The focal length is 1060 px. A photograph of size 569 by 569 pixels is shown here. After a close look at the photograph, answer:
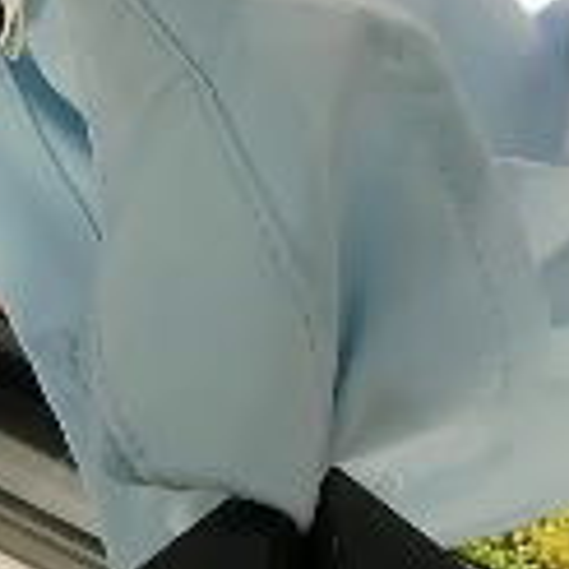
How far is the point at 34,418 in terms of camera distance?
38.6cm

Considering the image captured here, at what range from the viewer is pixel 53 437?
387mm

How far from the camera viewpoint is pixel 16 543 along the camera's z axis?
0.400m

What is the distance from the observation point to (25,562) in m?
0.402
